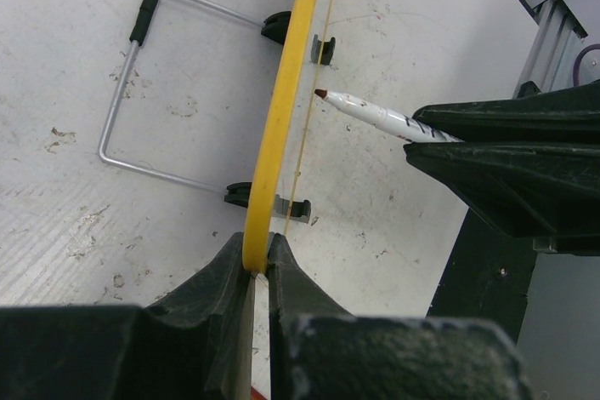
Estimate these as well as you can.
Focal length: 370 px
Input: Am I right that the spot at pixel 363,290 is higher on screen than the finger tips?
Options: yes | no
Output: no
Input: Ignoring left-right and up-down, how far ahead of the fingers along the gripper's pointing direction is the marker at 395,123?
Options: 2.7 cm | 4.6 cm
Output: 4.6 cm
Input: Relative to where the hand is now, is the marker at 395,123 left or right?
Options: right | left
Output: right
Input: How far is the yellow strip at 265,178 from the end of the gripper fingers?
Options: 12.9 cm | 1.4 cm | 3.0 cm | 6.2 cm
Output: 6.2 cm
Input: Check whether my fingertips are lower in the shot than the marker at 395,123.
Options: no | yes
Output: yes
